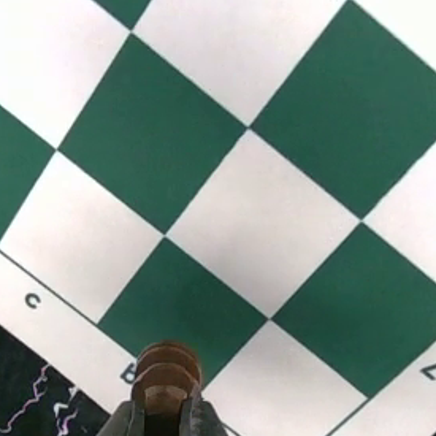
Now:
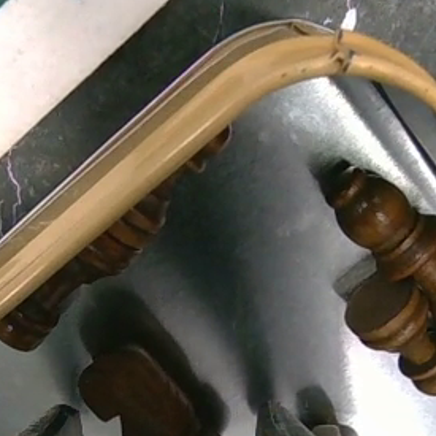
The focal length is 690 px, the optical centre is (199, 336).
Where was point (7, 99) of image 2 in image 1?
out of view
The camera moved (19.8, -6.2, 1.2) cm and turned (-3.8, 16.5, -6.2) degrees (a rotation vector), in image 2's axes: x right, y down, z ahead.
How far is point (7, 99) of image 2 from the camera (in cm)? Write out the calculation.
Same point in image 1: out of view, so can't triangulate
Estimated depth ≈ 12.7 cm
